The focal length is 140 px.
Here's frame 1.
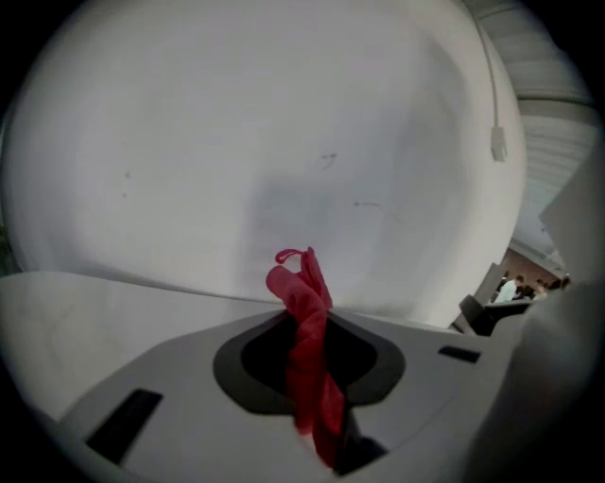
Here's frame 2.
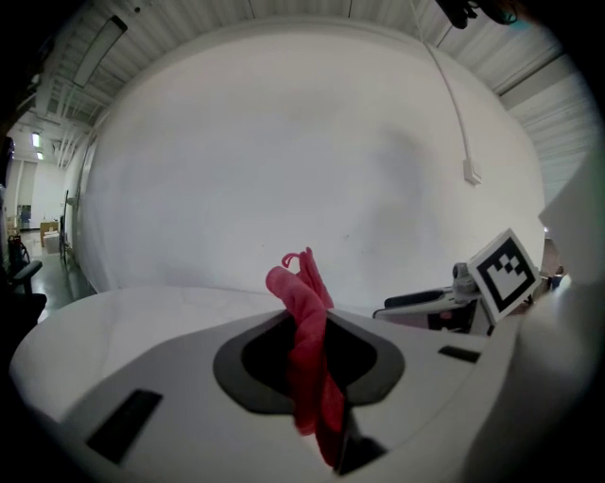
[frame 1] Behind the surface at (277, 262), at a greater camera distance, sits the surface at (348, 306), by 7.2 cm.
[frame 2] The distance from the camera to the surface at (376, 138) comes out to 37.3 cm.
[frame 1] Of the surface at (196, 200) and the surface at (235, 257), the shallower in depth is the surface at (196, 200).
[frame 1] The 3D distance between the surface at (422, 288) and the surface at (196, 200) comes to 46.4 cm.
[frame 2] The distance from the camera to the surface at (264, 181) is 39.7 cm.
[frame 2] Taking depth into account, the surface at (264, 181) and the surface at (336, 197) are 21.7 cm apart.
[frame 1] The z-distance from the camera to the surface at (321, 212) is 15.2 cm.
